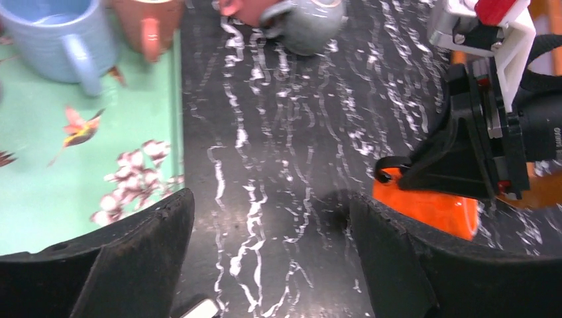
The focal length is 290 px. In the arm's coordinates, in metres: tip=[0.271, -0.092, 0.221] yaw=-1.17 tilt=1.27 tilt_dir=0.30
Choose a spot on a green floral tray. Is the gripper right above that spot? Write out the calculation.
Green floral tray: pixel (69, 193)
Where the gripper would land: (216, 239)
Offset right in the image: about -0.158 m
Offset up in the image: about 0.041 m
Image right, in the arm's axes = (cos(yaw), sin(yaw)) = (cos(-1.17), sin(-1.17)) = (0.390, -0.921)
Image up, in the arm's axes = (-sin(yaw), cos(yaw)) = (0.921, 0.390)
Move = offset right * image right + offset up * image up = -0.158 * (0.390, -0.921) + 0.041 * (0.921, 0.390) = (-0.024, 0.162) m
New position = tip + move = (0.271, -0.092) + (-0.024, 0.162) = (0.247, 0.070) m
Length of the move = sqrt((-0.024)^2 + 0.162^2) = 0.164 m
Lined up (within 0.02 m)? 0.164 >= 0.02, so no
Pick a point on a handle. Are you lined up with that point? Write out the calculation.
Handle: pixel (79, 55)
Where the gripper would land: (216, 239)
Offset right in the image: about -0.155 m
Offset up in the image: about 0.158 m
Image right, in the arm's axes = (cos(yaw), sin(yaw)) = (cos(-1.17), sin(-1.17)) = (0.390, -0.921)
Image up, in the arm's axes = (-sin(yaw), cos(yaw)) = (0.921, 0.390)
Move = offset right * image right + offset up * image up = -0.155 * (0.390, -0.921) + 0.158 * (0.921, 0.390) = (0.085, 0.204) m
New position = tip + move = (0.271, -0.092) + (0.085, 0.204) = (0.356, 0.112) m
Length of the move = sqrt(0.085^2 + 0.204^2) = 0.221 m
Lined up (within 0.02 m)? 0.221 >= 0.02, so no
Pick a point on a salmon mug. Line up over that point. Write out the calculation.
Salmon mug: pixel (149, 16)
Where the gripper would land: (216, 239)
Offset right in the image: about -0.100 m
Offset up in the image: about 0.217 m
Image right, in the arm's axes = (cos(yaw), sin(yaw)) = (cos(-1.17), sin(-1.17)) = (0.390, -0.921)
Image up, in the arm's axes = (-sin(yaw), cos(yaw)) = (0.921, 0.390)
Move = offset right * image right + offset up * image up = -0.100 * (0.390, -0.921) + 0.217 * (0.921, 0.390) = (0.161, 0.177) m
New position = tip + move = (0.271, -0.092) + (0.161, 0.177) = (0.432, 0.085) m
Length of the move = sqrt(0.161^2 + 0.177^2) = 0.239 m
Lined up already (within 0.02 m)? 0.239 >= 0.02, so no
